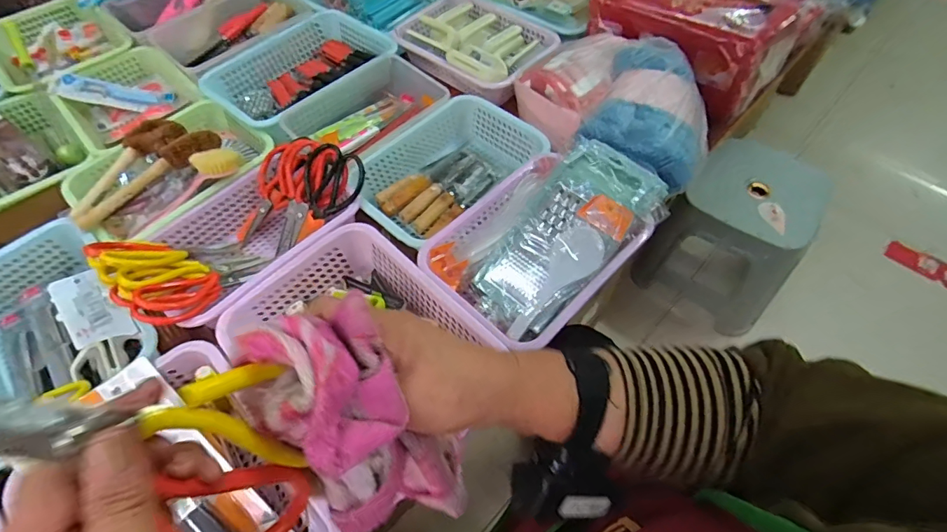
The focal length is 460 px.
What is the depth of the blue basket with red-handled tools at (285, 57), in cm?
93.8
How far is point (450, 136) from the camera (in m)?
0.753
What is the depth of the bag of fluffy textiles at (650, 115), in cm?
77.1
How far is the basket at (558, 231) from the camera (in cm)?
65.6
